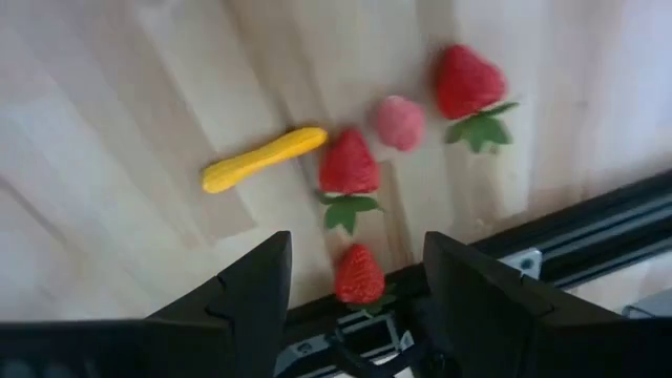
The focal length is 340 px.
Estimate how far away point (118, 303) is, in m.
0.212
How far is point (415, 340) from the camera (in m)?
0.217
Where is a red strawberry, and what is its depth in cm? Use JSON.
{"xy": [349, 168], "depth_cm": 16.7}
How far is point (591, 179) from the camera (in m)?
0.241
